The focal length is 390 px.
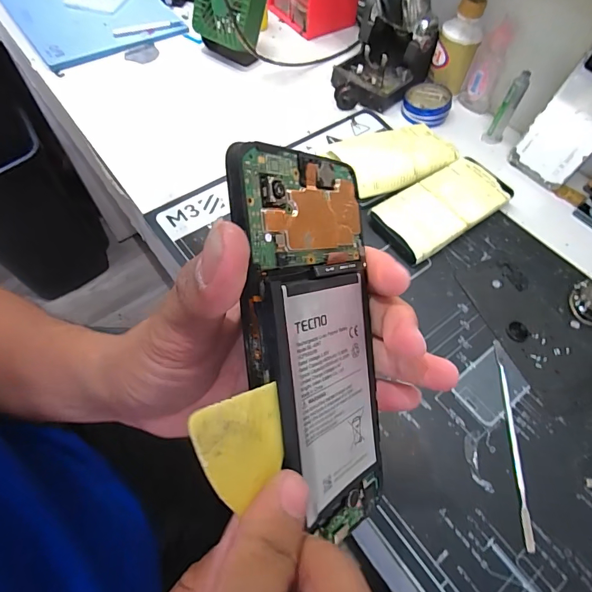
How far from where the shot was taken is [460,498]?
0.30m

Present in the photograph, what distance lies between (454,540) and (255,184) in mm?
298

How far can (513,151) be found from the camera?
1.610ft

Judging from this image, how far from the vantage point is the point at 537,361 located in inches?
14.20

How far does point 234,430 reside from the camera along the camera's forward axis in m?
0.11

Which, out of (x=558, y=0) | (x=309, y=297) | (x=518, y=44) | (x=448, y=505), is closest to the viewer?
(x=309, y=297)

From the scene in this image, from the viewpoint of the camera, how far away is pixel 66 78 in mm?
564

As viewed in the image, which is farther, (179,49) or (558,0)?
(179,49)

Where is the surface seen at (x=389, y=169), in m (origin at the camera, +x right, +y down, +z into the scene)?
(0.110, -0.149, 0.463)

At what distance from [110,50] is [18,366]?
0.54 m

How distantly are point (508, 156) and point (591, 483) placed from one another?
1.229 feet

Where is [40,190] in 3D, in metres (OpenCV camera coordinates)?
(-0.627, -0.259, 0.967)

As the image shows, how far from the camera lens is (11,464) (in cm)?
23.3

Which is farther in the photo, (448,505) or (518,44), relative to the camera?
(518,44)

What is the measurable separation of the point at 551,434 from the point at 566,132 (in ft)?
1.10

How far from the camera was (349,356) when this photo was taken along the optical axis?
16.7 cm

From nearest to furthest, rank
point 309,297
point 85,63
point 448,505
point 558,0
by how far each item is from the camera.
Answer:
point 309,297 < point 448,505 < point 558,0 < point 85,63

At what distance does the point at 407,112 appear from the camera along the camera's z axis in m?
0.54

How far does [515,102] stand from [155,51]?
20.17 inches

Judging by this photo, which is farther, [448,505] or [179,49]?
[179,49]

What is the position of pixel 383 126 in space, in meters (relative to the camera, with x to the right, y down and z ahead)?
(0.116, -0.225, 0.521)

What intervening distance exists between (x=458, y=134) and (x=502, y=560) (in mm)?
485

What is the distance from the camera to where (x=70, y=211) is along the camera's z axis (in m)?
1.02
